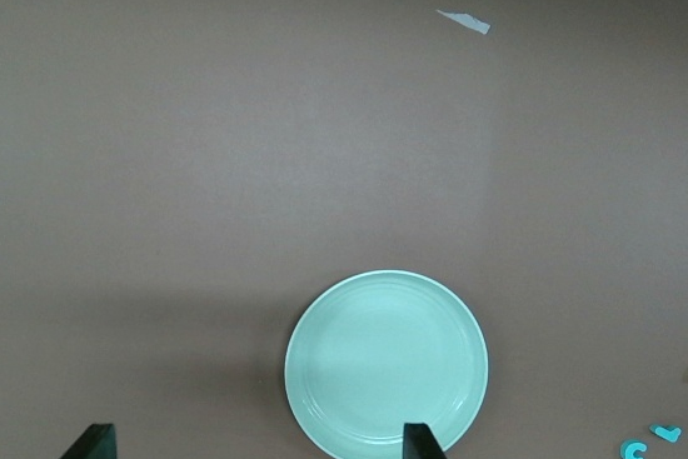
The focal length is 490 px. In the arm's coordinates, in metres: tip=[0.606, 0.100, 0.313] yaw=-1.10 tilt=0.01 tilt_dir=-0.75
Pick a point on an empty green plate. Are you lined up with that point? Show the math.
Empty green plate: pixel (387, 369)
Spot straight below the gripper: (278, 286)
Gap right in the picture: about 0.108 m
Gap up in the picture: about -0.086 m
Picture right, in the arm's axes = (cos(yaw), sin(yaw)) = (cos(-1.10), sin(-1.10)) = (0.454, -0.891)
Picture up, in the arm's axes = (-sin(yaw), cos(yaw)) = (0.891, 0.454)
Move = gap right * picture right + gap up * picture up = 0.108 * (0.454, -0.891) + (-0.086) * (0.891, 0.454) = (-0.028, -0.135) m
Goal = tip + move = (0.606, 0.100) + (-0.028, -0.135) = (0.578, -0.035) m
Distance to move = sqrt((-0.028)^2 + (-0.135)^2) = 0.138 m
Lined up (within 0.02 m)? 0.138 >= 0.02, so no
